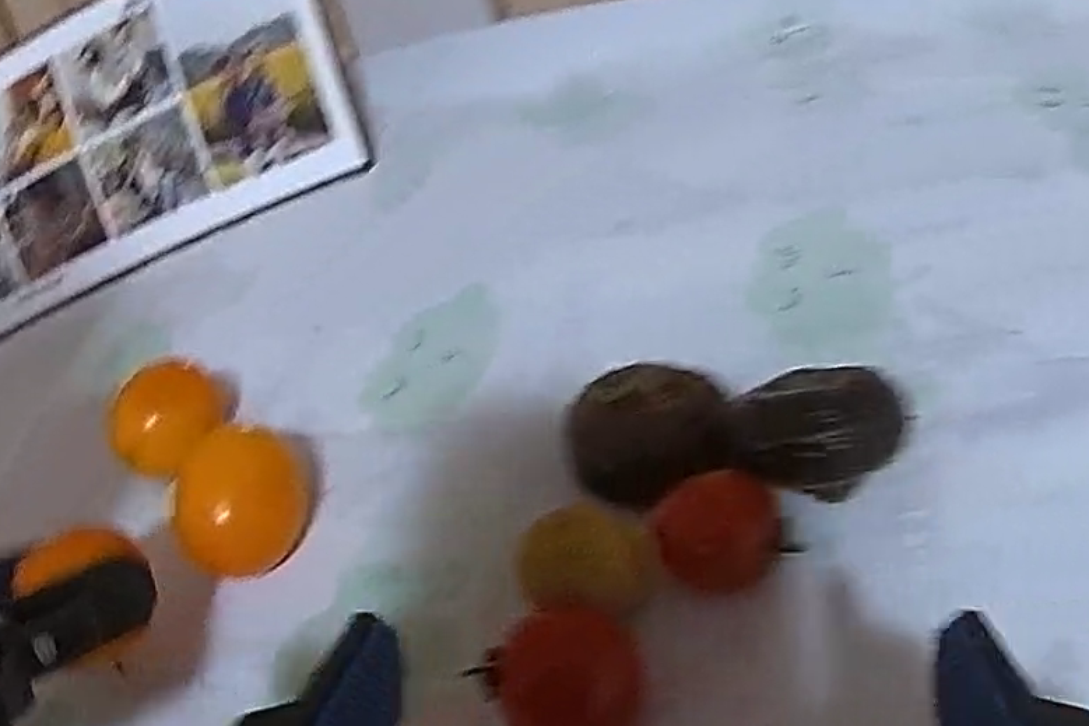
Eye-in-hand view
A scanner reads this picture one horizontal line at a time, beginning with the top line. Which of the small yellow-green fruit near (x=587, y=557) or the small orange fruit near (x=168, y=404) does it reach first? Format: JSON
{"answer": "the small orange fruit"}
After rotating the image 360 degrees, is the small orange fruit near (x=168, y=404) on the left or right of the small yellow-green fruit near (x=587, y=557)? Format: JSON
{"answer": "left"}
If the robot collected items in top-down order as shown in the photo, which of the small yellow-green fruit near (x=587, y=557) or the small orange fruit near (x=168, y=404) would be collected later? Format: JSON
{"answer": "the small yellow-green fruit"}
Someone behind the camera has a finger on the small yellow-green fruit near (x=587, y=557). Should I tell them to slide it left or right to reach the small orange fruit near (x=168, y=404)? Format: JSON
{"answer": "left"}
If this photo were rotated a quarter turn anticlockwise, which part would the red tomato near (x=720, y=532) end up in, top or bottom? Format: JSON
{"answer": "top"}
